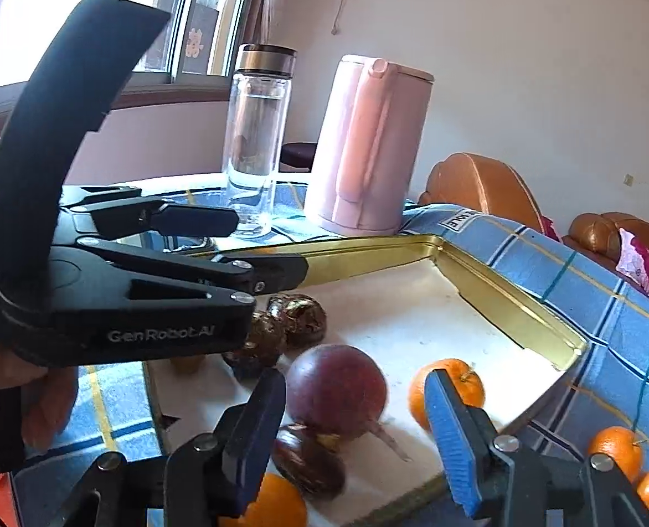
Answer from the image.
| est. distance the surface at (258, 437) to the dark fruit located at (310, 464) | 54 millimetres |
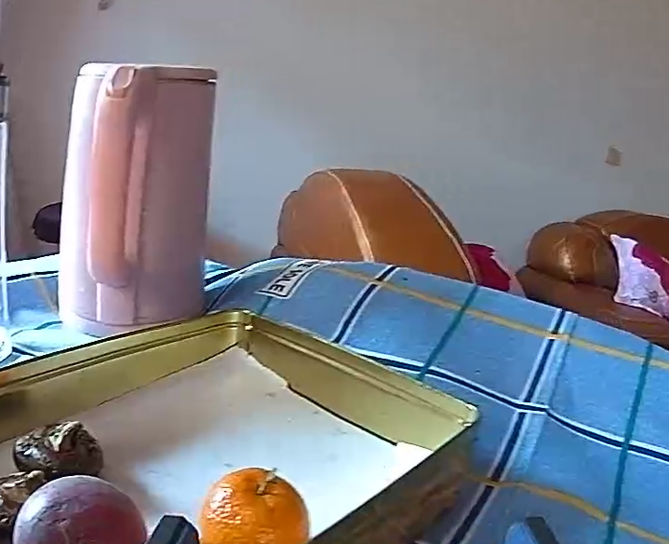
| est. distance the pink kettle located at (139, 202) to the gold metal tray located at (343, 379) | 209 millimetres |
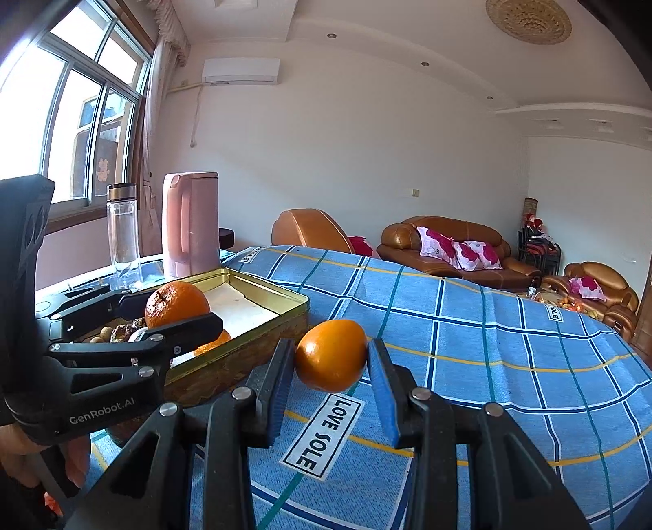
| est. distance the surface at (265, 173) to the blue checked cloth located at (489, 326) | 2449 millimetres |
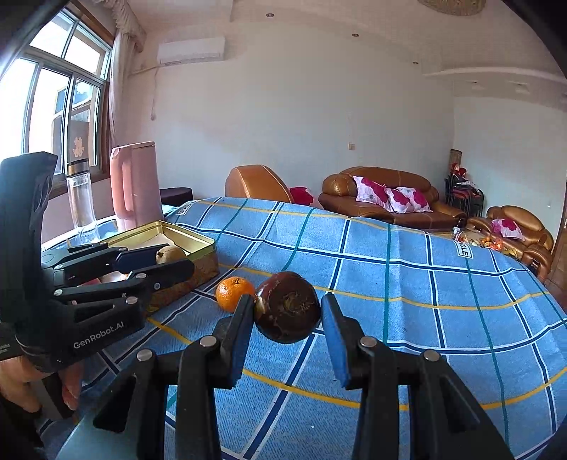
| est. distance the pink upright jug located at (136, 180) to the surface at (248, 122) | 2202 millimetres |
